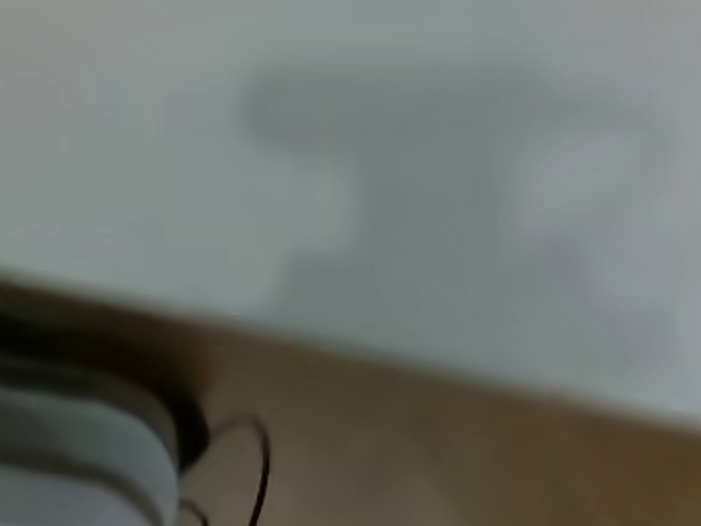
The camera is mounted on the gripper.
**Quick sanity check: the spot at 626,383 more than 0.2 meters out from the camera?**
yep

**I need to know: is the spot at 445,248 over 0.17 meters from the camera?**
yep

**What is the distance between the camera and the spot at 20,256? Round it.**
about 0.39 meters

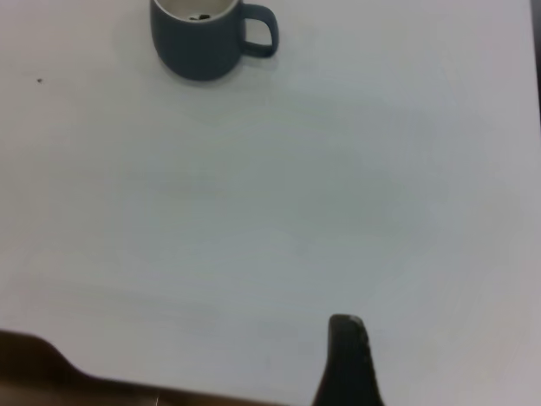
**Quick sanity check: the spot at 56,87 more than 1 meter out from the camera?**
nope

**I need to know: is the spot at 240,364 over 0.3 meters from the camera?**
yep

**What is the distance between the camera and the spot at 158,319? Round it.**
about 0.45 meters

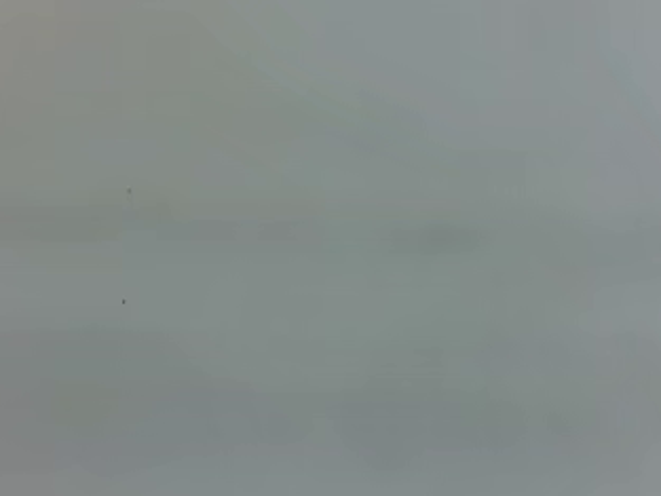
**Quick sanity check: the spot at 96,79 more than 0.3 meters out from the camera?**
yep

**I need to know: is the spot at 216,292 over 0.28 meters from the camera?**
yep

**What is the distance between the camera and the spot at 300,414? Round it.**
about 0.50 meters

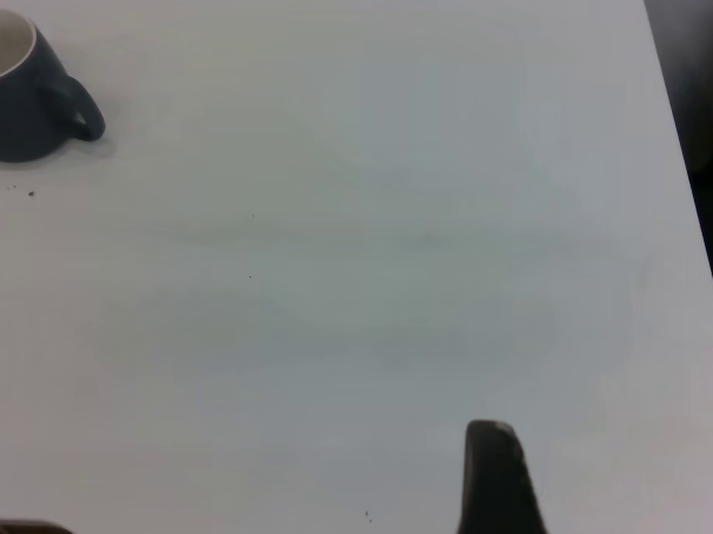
**Quick sanity check: the spot at 577,328 more than 0.9 meters out from the camera?**
nope

**I need to know: is the spot at 430,447 over 0.26 meters from the camera?**
yep

**What is the distance between the camera and the spot at 354,117? Round it.**
about 0.60 meters

